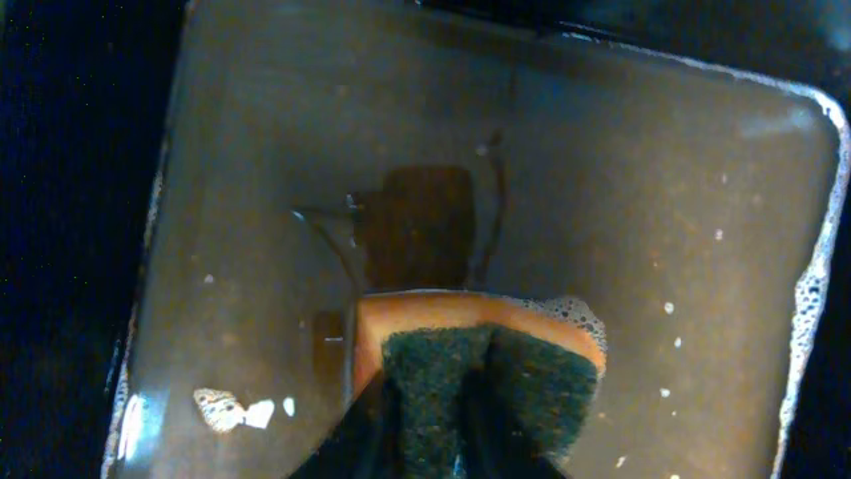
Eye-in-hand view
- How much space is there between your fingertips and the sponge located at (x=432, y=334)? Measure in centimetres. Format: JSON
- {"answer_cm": 1.9}
